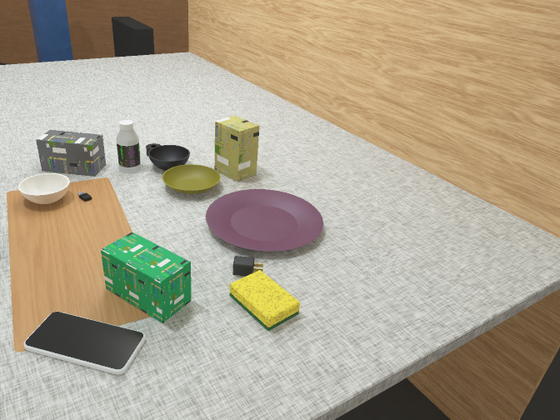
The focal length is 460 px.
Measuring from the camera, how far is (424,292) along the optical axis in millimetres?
765

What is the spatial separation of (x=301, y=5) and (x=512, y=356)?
44.01 inches

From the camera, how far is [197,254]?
79.8cm

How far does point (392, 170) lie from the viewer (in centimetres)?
116.8

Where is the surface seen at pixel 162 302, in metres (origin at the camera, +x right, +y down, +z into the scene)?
(-0.162, 0.128, 0.633)

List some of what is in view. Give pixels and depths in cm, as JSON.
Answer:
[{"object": "bowl", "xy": [168, 155], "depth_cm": 110.5}, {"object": "charger", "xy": [245, 266], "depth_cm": 74.7}, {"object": "box", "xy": [147, 276], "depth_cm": 62.3}, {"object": "bottle", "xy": [127, 147], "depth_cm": 100.5}]

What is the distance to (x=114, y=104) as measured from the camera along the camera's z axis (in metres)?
1.427

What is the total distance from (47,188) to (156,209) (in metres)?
0.237

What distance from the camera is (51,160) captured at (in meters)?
0.995

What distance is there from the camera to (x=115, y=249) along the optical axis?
0.665m

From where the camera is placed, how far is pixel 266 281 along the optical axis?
0.715 m

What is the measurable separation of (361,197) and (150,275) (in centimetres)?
55.1

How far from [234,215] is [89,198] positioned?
296mm

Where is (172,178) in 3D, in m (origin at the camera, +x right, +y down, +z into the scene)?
(-0.238, -0.069, 1.010)

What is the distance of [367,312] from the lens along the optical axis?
0.712 meters
